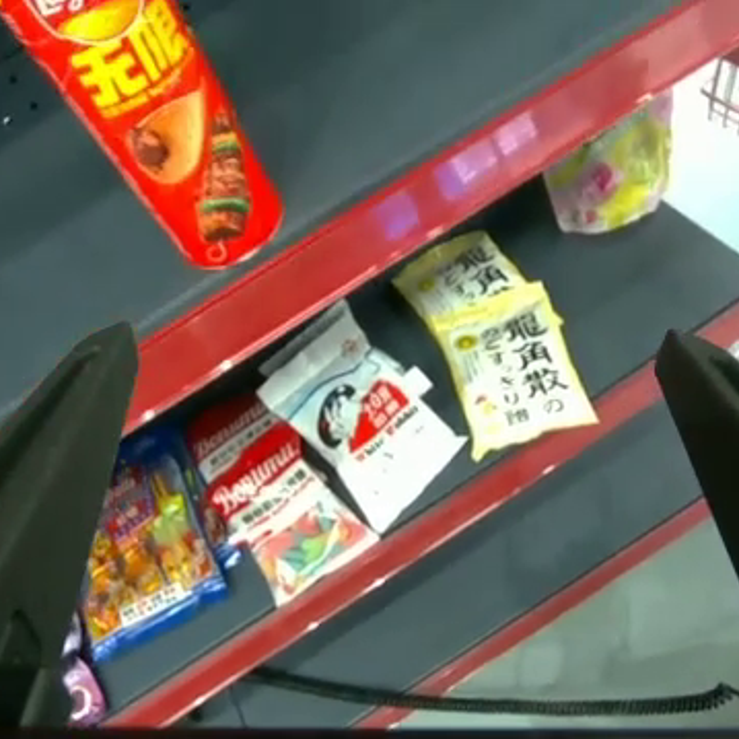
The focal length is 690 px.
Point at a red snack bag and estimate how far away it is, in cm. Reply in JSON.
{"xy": [116, 50], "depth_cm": 28.0}
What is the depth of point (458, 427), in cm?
74.9
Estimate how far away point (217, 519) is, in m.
0.777
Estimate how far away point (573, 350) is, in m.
0.763
